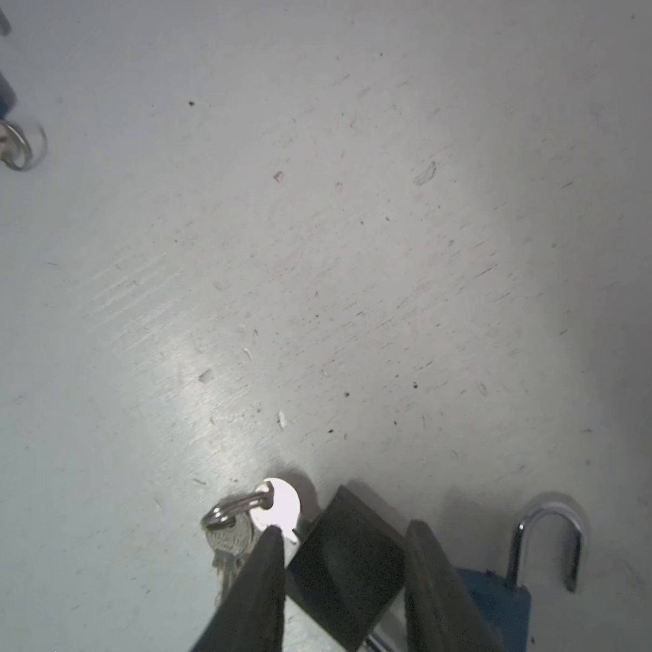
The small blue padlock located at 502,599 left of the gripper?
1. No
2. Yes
1. No
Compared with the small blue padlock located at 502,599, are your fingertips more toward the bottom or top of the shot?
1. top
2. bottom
1. top
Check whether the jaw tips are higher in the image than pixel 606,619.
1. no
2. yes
2. yes
